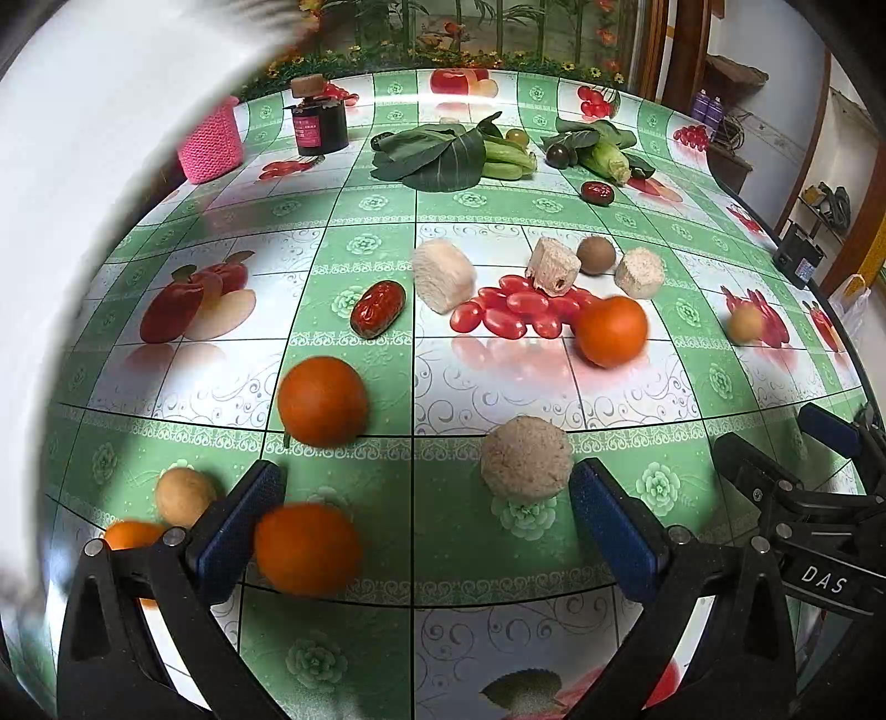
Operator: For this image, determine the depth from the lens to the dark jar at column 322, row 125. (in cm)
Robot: roughly 27.2 cm
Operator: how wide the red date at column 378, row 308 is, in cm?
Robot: roughly 1.8 cm
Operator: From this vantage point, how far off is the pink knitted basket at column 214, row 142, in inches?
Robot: roughly 10.1 in
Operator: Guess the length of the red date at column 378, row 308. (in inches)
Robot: roughly 1.1 in
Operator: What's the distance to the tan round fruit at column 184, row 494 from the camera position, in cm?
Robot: roughly 8.7 cm
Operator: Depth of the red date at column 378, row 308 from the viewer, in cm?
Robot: roughly 14.1 cm
